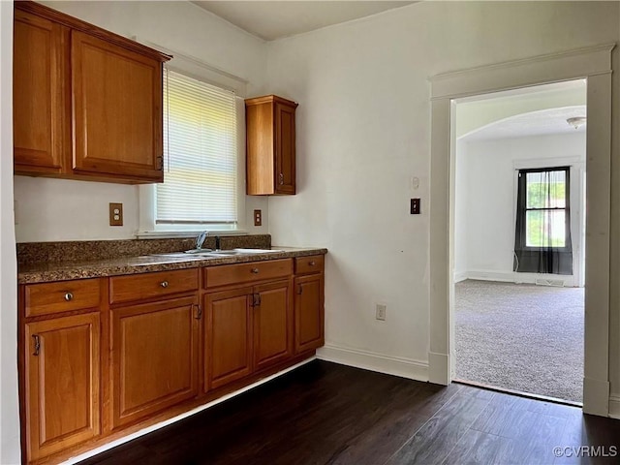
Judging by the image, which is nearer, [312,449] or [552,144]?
[312,449]

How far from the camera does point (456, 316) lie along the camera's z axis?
5246 millimetres

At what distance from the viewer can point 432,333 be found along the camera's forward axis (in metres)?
3.21

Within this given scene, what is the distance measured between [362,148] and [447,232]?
92cm

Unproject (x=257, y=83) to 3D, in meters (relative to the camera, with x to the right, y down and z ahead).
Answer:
(-0.45, -1.27, 3.90)

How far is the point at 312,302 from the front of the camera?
359 centimetres

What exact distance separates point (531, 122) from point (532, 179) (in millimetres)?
1581

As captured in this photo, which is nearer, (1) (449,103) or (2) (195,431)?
(2) (195,431)

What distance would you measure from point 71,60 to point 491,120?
5117 millimetres

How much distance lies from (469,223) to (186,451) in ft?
24.4

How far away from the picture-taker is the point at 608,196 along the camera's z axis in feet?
8.54

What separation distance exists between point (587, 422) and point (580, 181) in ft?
20.4

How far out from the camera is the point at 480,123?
6.00m

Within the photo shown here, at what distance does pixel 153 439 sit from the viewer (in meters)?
2.34

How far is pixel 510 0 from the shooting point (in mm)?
2867

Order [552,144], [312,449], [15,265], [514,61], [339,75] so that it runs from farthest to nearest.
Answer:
[552,144], [339,75], [514,61], [312,449], [15,265]

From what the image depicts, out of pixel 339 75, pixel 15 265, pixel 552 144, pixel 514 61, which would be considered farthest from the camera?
pixel 552 144

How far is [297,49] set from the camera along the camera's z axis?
12.5 ft

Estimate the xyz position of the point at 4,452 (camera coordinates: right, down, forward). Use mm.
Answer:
(-1188, 857, 1772)

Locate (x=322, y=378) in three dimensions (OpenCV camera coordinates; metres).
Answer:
(0.09, 1.04, 3.26)

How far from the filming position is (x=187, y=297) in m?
2.55

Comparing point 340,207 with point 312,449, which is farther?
point 340,207

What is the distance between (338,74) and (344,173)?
79 cm
